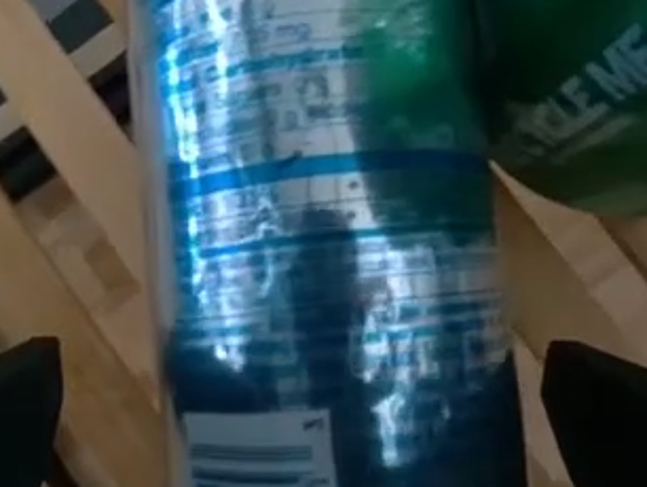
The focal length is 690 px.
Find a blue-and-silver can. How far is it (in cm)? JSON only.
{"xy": [303, 233], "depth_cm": 8.0}
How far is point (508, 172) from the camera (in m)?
0.122
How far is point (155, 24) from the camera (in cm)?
9.0
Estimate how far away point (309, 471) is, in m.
0.079
